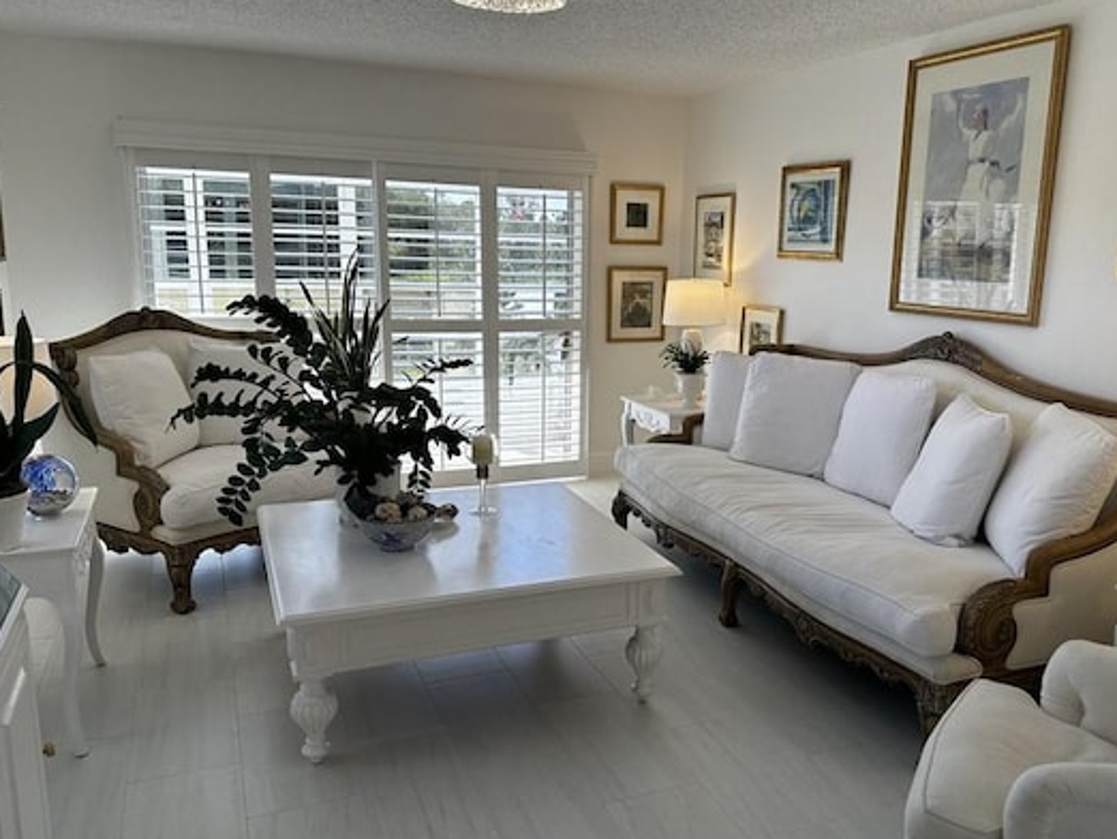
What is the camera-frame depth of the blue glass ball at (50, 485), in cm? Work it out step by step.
Edge pixels: (48, 453), (48, 517)
True size parallel to the image plane: about 17.6 cm
Size in the image = 517 - 453 = 64 px
Focal length: about 930 px
Depth = focal length * true size / size in the image = 930 * 17.6 / 64 = 255.8 cm
